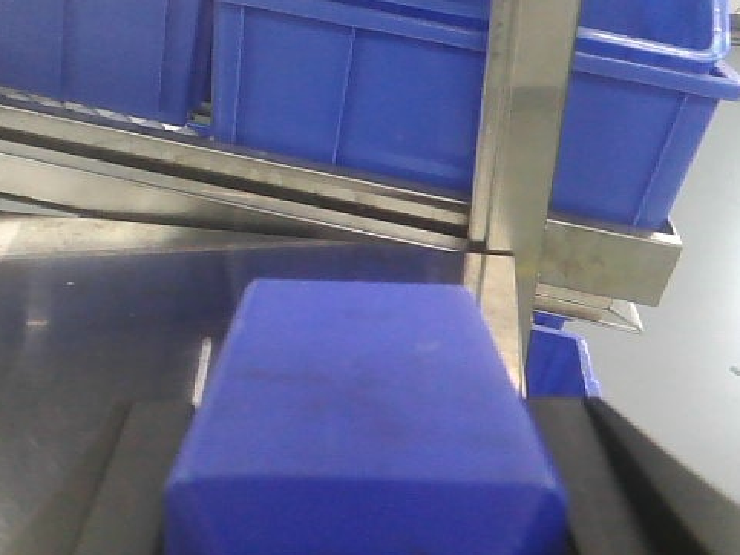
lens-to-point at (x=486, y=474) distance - 8 centimetres
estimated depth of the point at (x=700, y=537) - 8 centimetres
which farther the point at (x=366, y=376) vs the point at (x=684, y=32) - the point at (x=684, y=32)
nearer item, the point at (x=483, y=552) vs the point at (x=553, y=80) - the point at (x=483, y=552)
